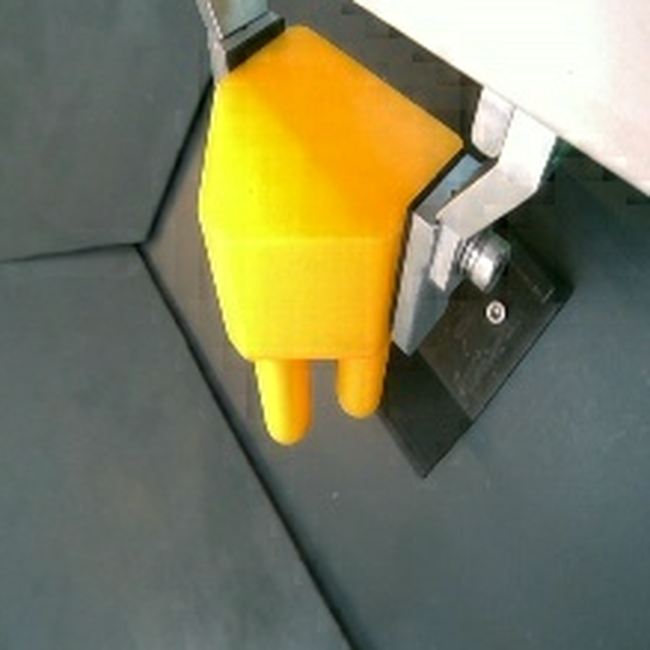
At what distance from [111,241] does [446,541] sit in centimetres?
35.6

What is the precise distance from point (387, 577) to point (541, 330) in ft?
0.520

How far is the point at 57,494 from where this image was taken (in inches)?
13.99

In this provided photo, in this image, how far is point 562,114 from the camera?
0.228 ft

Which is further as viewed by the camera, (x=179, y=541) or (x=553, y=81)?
(x=179, y=541)

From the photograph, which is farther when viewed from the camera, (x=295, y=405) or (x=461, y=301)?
(x=461, y=301)

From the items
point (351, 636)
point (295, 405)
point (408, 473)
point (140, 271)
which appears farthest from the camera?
point (140, 271)

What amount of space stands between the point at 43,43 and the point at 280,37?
327 mm

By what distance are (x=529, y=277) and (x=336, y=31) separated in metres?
0.200

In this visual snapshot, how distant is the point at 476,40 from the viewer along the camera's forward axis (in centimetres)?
7.3

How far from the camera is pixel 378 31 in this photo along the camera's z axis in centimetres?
30.3

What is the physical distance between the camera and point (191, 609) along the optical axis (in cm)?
32.6

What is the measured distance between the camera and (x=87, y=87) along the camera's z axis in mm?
380

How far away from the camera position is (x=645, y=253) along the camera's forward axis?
23.1cm

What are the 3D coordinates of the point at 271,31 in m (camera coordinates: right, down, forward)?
(-0.017, -0.068, 0.142)

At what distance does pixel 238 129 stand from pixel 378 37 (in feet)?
0.701

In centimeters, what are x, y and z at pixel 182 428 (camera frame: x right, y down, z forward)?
(-11.7, 6.4, 37.6)

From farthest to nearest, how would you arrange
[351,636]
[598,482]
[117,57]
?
[117,57] > [351,636] > [598,482]

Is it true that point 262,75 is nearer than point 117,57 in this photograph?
Yes

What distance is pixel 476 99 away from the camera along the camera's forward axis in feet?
0.895

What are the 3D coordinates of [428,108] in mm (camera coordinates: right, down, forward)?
(64, -101, 288)

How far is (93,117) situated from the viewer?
1.280ft

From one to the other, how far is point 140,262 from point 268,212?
369 mm
